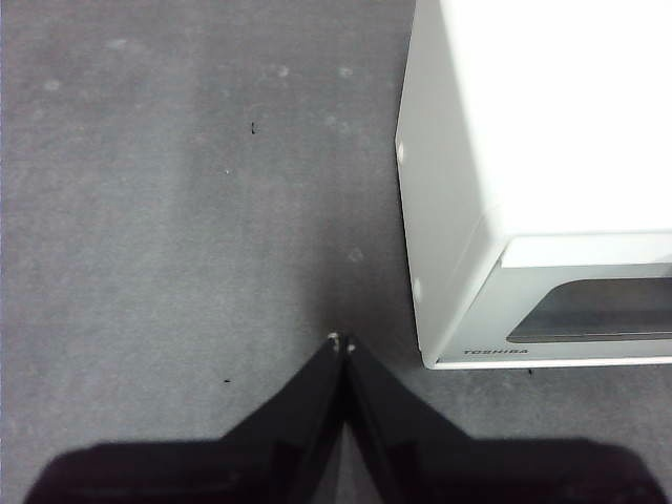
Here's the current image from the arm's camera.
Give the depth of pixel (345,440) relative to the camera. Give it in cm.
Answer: Close to 32.4cm.
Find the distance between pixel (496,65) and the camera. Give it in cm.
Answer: The camera is 21.2cm from pixel (496,65).
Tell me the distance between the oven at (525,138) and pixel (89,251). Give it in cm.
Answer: Estimated: 35.6cm.
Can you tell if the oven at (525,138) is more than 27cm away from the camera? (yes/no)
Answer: No
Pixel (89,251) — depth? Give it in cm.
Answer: About 39.9cm from the camera.
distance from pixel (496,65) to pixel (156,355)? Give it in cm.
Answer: Straight line: 29.6cm.
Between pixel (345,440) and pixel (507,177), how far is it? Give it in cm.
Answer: Close to 22.0cm.
